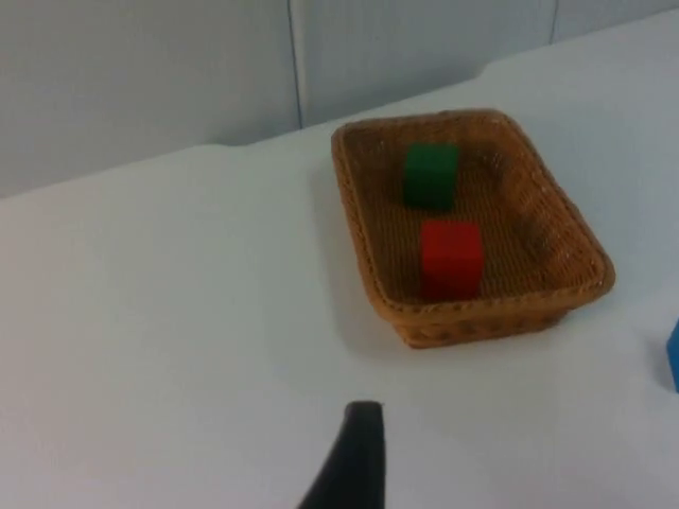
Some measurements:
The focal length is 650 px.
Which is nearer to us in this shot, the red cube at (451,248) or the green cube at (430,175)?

the red cube

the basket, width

about 197 millimetres

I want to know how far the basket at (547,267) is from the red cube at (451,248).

about 102 millimetres

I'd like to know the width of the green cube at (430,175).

about 50 millimetres

